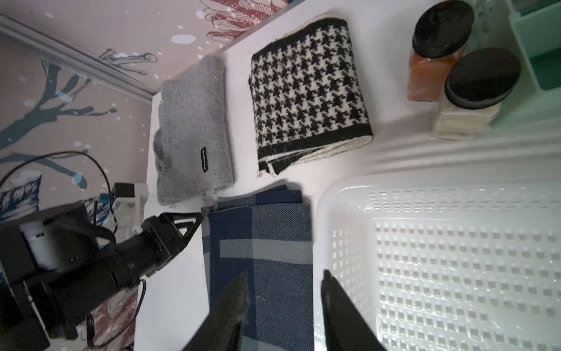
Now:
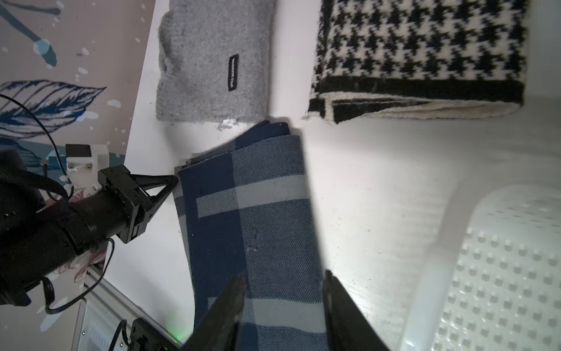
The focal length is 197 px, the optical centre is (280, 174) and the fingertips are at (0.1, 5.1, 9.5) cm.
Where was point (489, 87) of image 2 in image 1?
[347, 131]
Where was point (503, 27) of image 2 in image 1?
[342, 96]
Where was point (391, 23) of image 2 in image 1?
[287, 107]
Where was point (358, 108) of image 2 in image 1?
[285, 161]
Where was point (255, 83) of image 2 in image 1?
[220, 162]
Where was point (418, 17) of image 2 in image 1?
[300, 99]
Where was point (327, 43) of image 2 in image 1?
[256, 127]
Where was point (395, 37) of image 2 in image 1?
[291, 114]
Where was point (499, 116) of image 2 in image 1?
[368, 142]
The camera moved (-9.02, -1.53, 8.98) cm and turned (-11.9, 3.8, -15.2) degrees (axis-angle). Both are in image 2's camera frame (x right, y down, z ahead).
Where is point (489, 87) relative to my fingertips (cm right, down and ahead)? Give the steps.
Same point in image 1: (347, 131)
Lens distortion: small
Corrected for the turn = (347, 131) rotated by (11.9, -3.8, 15.2) degrees = (351, 106)
Parallax in x = 351 − 489 = -138 px
Pixels from centre = 351 − 280 = 71 px
Depth = (focal length × move right − pixels from centre × move ahead) / parallax = (197 × (-9.02) − 71 × 8.98) / (-138) = (-1776.94 − 637.58) / (-138) = -2414.52 / (-138) = 17.5 cm
Right of the camera ≈ 18.7 cm
Down from the camera ≈ -7.2 cm
From the fingertips = (right, down, depth) − fingertips = (18.7, -7.2, 17.5) − (0.1, 5.1, 9.5) = (18.6, -12.3, 8.0) cm
Between the fingers? no
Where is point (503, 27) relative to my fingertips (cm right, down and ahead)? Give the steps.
Same point in image 1: (342, 96)
Lens distortion: small
Corrected for the turn = (342, 96) rotated by (11.9, -3.8, 15.2) degrees = (359, 67)
Parallax in x = 359 − 503 = -144 px
Pixels from centre = 359 − 280 = 79 px
Depth = (focal length × move right − pixels from centre × move ahead) / parallax = (197 × (-9.02) − 79 × 8.98) / (-144) = (-1776.94 − 709.42) / (-144) = -2486.36 / (-144) = 17.3 cm
Right of the camera ≈ 19.7 cm
Down from the camera ≈ -12.1 cm
From the fingertips = (right, down, depth) − fingertips = (19.7, -12.1, 17.3) − (0.1, 5.1, 9.5) = (19.6, -17.2, 7.8) cm
Between the fingers? no
